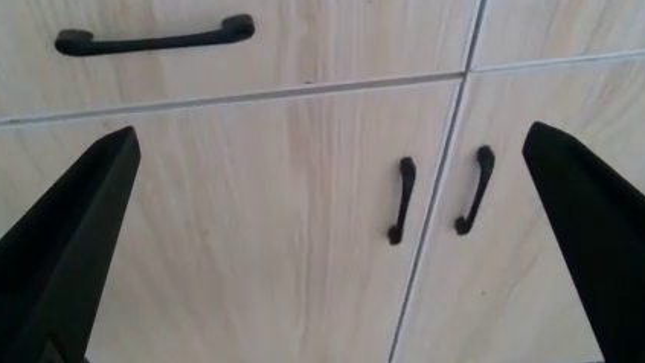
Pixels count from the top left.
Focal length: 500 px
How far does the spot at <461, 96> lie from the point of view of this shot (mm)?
426 mm
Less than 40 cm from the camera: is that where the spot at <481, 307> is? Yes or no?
No
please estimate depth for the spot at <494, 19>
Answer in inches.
14.6 in
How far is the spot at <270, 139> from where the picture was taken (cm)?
42.3 cm
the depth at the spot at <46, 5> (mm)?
304 mm
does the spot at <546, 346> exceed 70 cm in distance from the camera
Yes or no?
Yes
